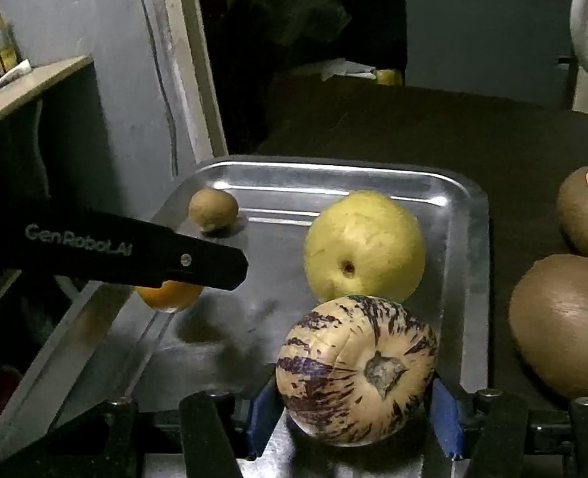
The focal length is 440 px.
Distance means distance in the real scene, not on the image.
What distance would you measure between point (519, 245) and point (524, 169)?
0.090 meters

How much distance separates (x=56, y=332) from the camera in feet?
0.700

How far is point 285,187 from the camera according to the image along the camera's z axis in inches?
12.07

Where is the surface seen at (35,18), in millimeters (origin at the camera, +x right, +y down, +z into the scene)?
(-627, -521, 829)

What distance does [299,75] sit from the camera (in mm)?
1597

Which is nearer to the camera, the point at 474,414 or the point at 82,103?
the point at 474,414

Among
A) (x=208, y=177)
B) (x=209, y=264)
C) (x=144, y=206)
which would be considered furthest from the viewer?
(x=144, y=206)

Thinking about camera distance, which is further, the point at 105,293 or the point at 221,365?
the point at 105,293

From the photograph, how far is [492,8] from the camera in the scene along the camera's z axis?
0.848 metres

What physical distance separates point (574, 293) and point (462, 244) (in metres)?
0.084

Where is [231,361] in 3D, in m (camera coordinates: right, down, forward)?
(-0.030, 0.057, 0.203)

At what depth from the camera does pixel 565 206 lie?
215 millimetres

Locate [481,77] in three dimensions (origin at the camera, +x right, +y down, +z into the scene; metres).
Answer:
(0.445, -0.401, 0.966)

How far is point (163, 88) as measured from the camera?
853 mm

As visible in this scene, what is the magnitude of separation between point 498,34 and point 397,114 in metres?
0.725

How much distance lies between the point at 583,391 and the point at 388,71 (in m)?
1.544

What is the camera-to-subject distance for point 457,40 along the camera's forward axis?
3.048 feet

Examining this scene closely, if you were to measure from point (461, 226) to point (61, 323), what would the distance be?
230mm

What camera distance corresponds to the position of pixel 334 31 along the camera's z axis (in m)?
1.494

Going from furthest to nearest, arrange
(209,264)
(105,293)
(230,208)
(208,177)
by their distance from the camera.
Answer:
(208,177) → (230,208) → (105,293) → (209,264)

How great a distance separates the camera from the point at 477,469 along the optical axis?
0.060 meters

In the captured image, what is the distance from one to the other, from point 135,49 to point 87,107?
0.225 metres
